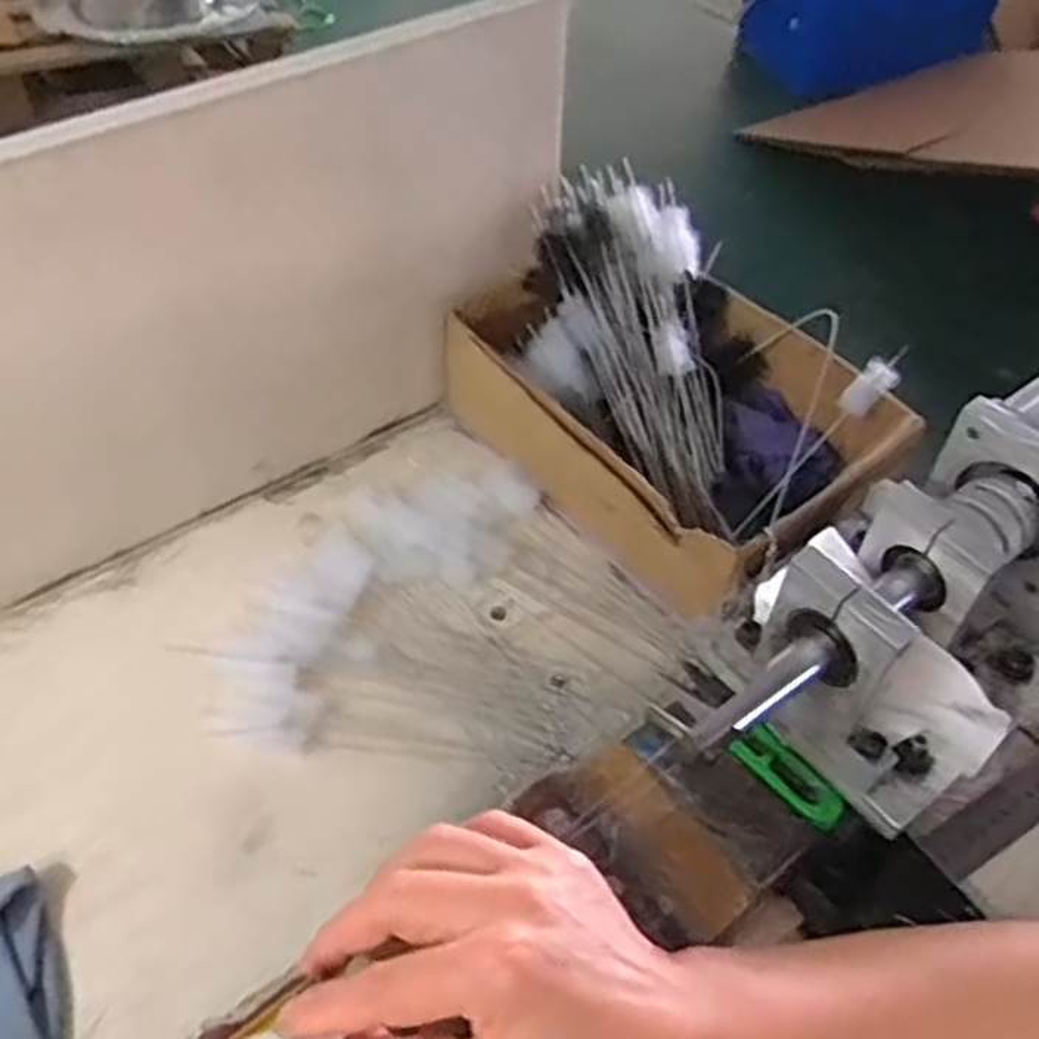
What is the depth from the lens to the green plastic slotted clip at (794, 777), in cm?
50.8
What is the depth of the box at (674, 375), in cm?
66.7
